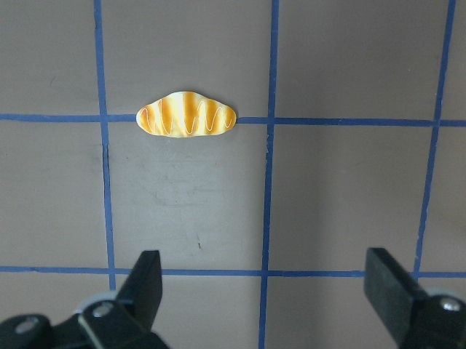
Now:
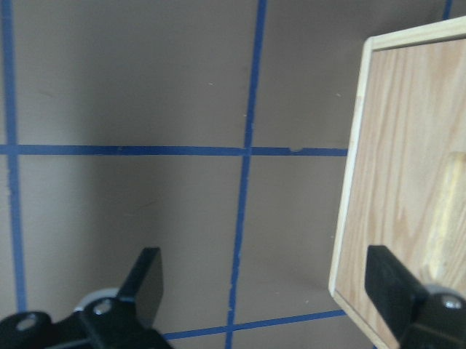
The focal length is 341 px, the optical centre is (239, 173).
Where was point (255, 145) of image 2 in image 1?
[443, 118]
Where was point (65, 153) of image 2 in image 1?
[304, 123]
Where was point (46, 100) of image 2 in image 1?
[296, 87]
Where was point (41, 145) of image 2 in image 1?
[290, 118]
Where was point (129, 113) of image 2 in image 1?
[349, 94]
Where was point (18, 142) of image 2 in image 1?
[275, 116]
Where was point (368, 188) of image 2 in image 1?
out of view
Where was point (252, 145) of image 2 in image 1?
[440, 118]
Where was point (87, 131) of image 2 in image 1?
[319, 108]
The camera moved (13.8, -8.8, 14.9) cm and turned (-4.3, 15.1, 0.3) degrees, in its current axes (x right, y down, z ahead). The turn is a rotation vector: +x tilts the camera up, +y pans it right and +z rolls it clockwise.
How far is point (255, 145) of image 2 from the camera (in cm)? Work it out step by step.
Same point in image 1: (443, 118)
Lens distortion: small
With the camera's turn undone = (443, 118) rotated by (4.3, -15.1, -0.3) degrees = (337, 98)
Shift in x = 337 - 255 = 82 px
Pixels from centre = 337 - 239 = 98 px
Depth = (focal length × move right - pixels from centre × move ahead) / shift = (341 × 13.8 - 98 × 14.9) / 82 = (4705.8 - 1460.2) / 82 = 3245.6 / 82 = 39.6 cm
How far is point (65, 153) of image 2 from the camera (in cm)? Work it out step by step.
Same point in image 1: (304, 123)
Lens distortion: small
With the camera's turn undone = (304, 123) rotated by (4.3, -15.1, -0.3) degrees = (213, 97)
Shift in x = 213 - 65 = 148 px
Pixels from centre = 213 - 239 = -26 px
Depth = (focal length × move right - pixels from centre × move ahead) / shift = (341 × 13.8 - (-26) × 14.9) / 148 = (4705.8 - (-387.4)) / 148 = 5093.2 / 148 = 34.4 cm
